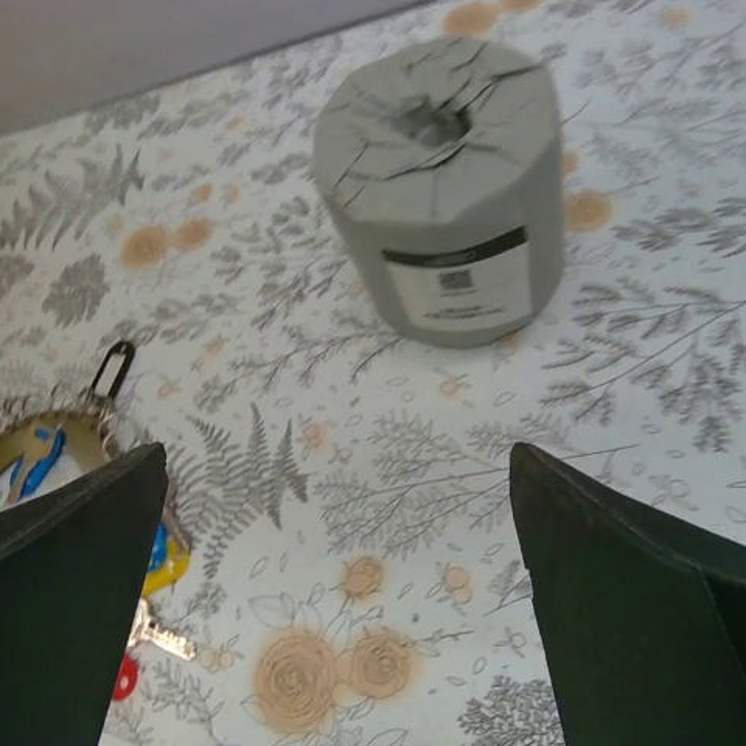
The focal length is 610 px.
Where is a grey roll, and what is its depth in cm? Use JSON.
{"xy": [451, 171], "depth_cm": 24.4}
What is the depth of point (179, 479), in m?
0.351
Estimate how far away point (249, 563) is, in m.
0.316
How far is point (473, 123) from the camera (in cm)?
25.1
